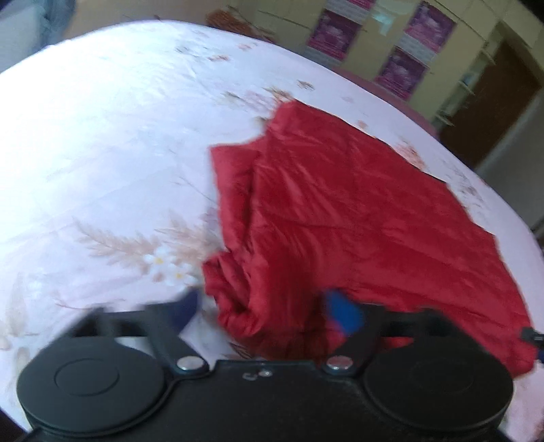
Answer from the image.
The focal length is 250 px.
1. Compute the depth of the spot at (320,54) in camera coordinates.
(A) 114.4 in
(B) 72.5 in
(B) 72.5 in
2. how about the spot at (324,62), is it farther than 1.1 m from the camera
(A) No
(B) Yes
(B) Yes
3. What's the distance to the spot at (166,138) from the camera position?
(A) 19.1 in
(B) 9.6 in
(B) 9.6 in
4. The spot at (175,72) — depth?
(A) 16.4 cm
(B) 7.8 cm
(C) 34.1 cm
(C) 34.1 cm
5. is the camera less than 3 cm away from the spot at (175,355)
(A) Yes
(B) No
(B) No
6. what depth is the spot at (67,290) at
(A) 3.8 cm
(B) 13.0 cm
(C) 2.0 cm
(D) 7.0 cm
(B) 13.0 cm
